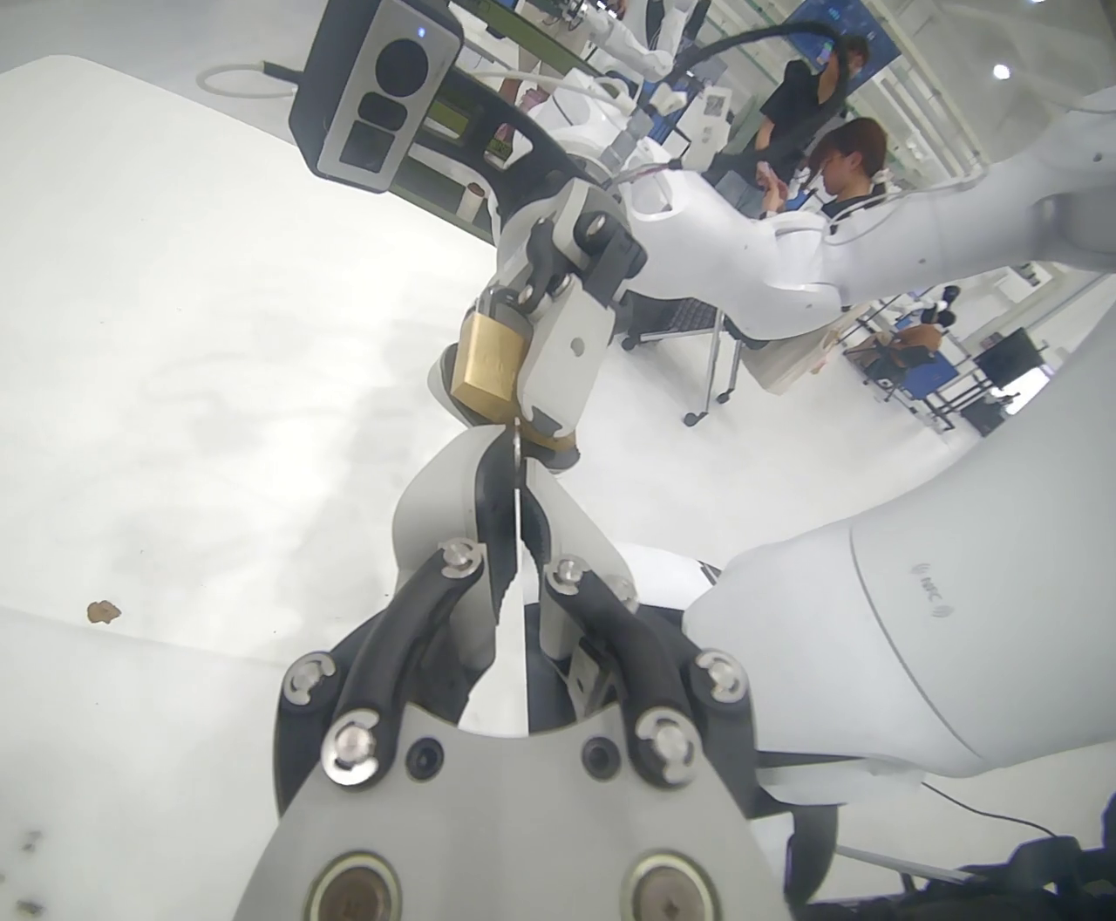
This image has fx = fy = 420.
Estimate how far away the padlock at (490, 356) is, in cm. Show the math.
Physical span: about 3.1 cm
Endpoints: (481, 416), (496, 320)
Apparent span = sqrt((496 - 481)^2 + (416 - 320)^2) = 97 px
Distance = focal length * physical span / apparent span = 420 * 3.1 / 97 = 13.4 cm
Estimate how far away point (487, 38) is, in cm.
165.9
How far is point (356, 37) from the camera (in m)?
0.116
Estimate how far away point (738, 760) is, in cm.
6.1
